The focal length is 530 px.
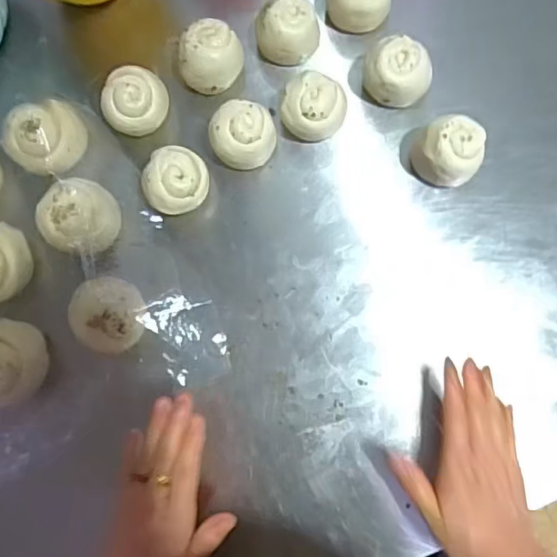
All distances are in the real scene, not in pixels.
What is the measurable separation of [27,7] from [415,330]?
57.1 cm

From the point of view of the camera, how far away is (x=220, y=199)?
0.529 m

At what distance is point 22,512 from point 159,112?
402 millimetres

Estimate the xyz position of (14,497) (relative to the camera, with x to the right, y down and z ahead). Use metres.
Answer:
(-0.244, 0.203, 0.488)

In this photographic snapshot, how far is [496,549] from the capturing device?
0.392 meters

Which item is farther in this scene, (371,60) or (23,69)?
(23,69)

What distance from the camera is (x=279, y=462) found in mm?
478

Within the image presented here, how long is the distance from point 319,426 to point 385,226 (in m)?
0.199

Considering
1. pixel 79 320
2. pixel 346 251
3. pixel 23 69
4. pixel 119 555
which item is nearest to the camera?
pixel 119 555

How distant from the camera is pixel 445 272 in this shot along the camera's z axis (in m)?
0.509

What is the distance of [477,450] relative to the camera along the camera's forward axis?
427 mm

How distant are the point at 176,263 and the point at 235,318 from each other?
77 mm

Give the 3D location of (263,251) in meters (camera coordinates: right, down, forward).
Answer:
(-0.014, -0.026, 0.518)

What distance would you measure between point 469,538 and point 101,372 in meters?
0.351

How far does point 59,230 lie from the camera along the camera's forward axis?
18.97 inches

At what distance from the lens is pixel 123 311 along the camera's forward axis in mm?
461

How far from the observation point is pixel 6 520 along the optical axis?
0.491m

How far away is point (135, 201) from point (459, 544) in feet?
1.359

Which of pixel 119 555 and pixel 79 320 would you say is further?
pixel 79 320

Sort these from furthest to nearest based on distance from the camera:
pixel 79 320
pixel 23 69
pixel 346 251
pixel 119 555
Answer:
pixel 23 69, pixel 346 251, pixel 79 320, pixel 119 555

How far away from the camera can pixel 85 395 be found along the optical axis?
50.8cm

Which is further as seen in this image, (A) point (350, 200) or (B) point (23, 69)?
(B) point (23, 69)

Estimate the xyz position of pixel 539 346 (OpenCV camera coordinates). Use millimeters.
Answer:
(242, 63, 489)
